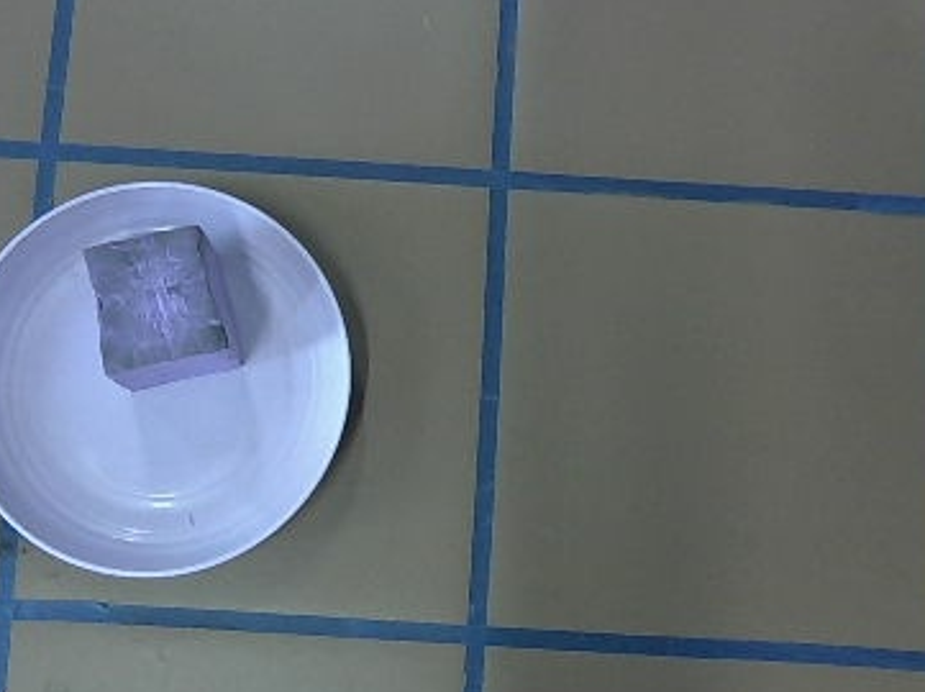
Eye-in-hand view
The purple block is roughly 5.9 cm across.
